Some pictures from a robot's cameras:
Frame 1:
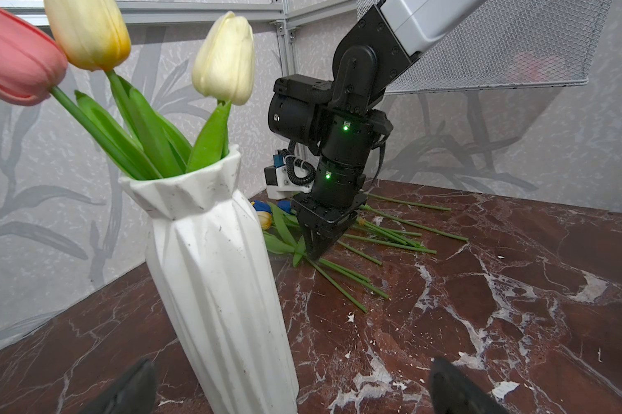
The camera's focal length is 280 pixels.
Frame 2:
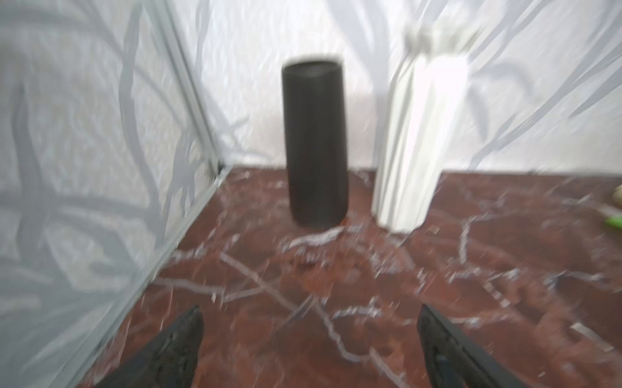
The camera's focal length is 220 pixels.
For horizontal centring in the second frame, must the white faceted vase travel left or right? left
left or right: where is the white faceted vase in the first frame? left
